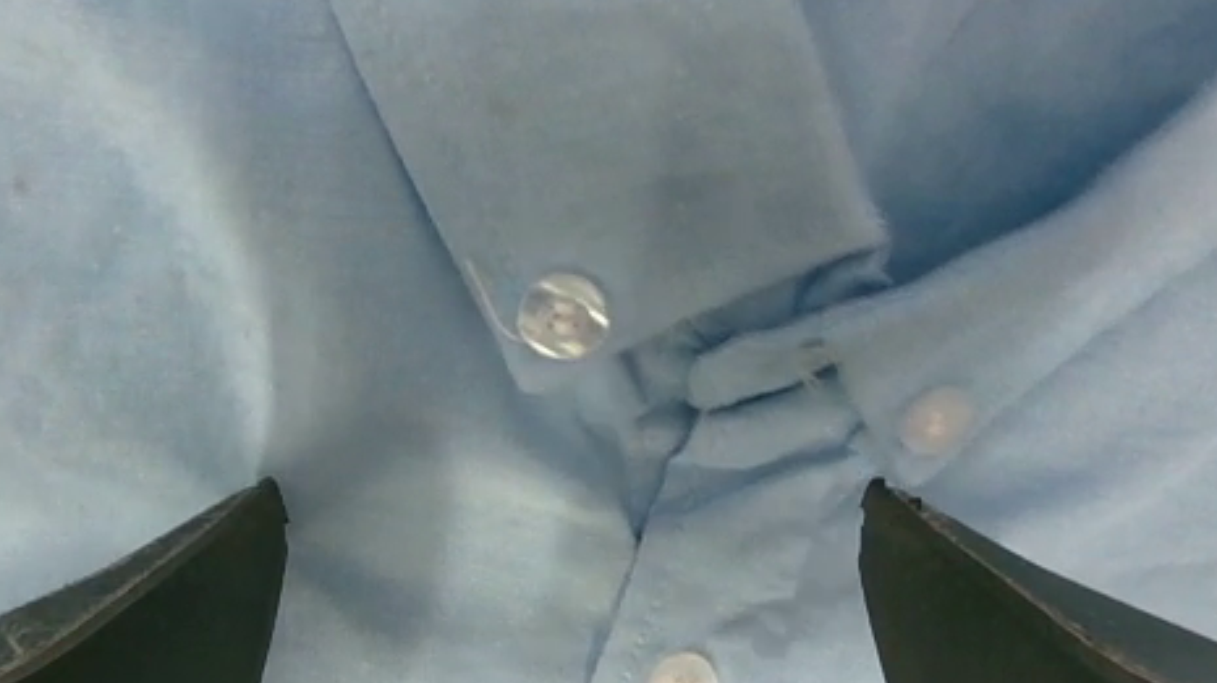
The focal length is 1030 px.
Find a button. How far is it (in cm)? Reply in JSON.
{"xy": [566, 310], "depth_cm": 14.1}
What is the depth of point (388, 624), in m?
0.160
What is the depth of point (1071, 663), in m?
0.086
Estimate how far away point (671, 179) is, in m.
0.138
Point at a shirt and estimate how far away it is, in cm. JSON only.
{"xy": [571, 158], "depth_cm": 13.5}
